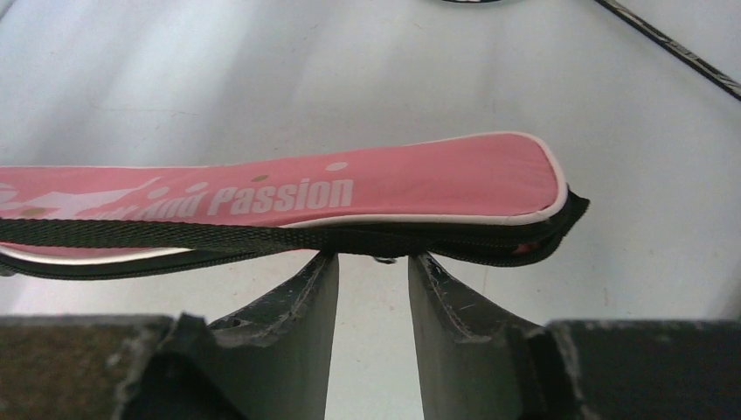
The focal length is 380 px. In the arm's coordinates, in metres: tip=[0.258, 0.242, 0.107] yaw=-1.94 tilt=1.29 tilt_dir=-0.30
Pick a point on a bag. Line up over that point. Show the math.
Bag: pixel (467, 199)
Going straight down, the gripper lands at: (371, 255)
Gap right in the picture ≈ 0.038 m
Gap up in the picture ≈ 0.015 m
Picture right, in the arm's axes = (cos(yaw), sin(yaw)) = (cos(-1.94), sin(-1.94)) = (-0.361, -0.933)
Picture up, in the arm's axes = (-sin(yaw), cos(yaw)) = (0.933, -0.361)
Move = gap right * picture right + gap up * picture up = 0.038 * (-0.361, -0.933) + 0.015 * (0.933, -0.361) = (0.000, -0.041) m
New position = tip + move = (0.258, 0.242) + (0.000, -0.041) = (0.258, 0.201) m
Distance to move = sqrt(0.000^2 + (-0.041)^2) = 0.041 m
Lined up to begin with (within 0.02 m)? 0.041 >= 0.02, so no
